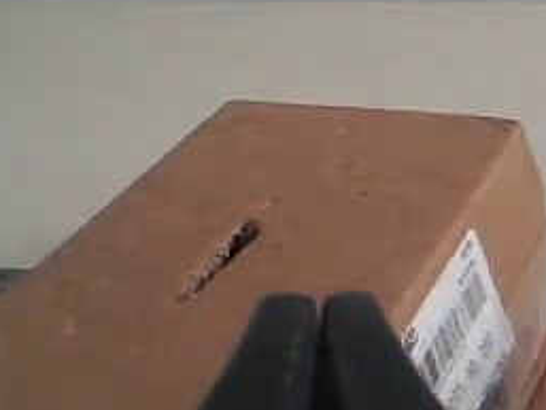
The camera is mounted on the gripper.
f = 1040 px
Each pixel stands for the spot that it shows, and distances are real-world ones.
[request] What's the straight distance from pixel (334, 94) over to pixel (532, 360)? Tell me briefly.
[reply] Looks like 321 mm.
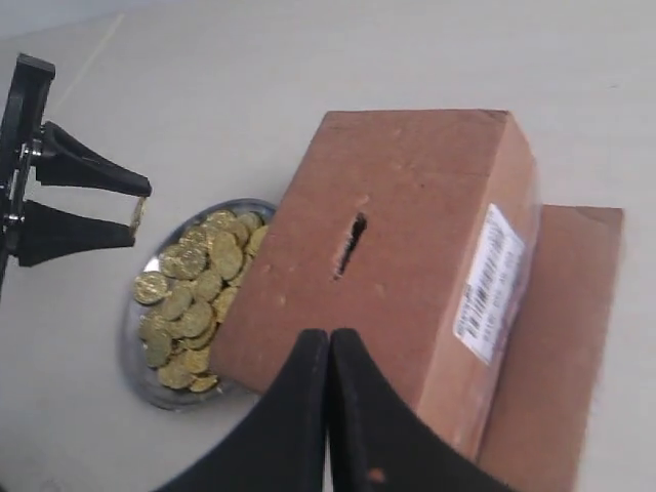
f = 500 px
[request] What's the straight distance from pixel (511, 202) over to pixel (587, 255)? Tell me briefly.
[reply] Looks like 82 mm.
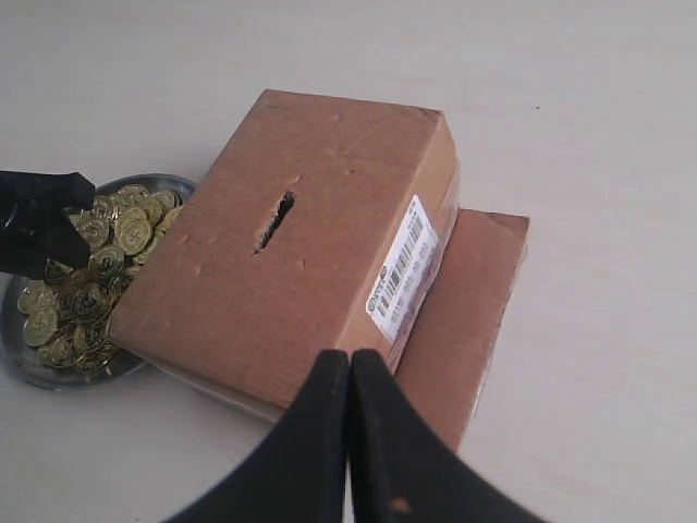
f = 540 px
[request] What's the straight distance from pixel (499, 98) over to pixel (150, 17)? Tell me briefly.
[reply] Looks like 467 mm.
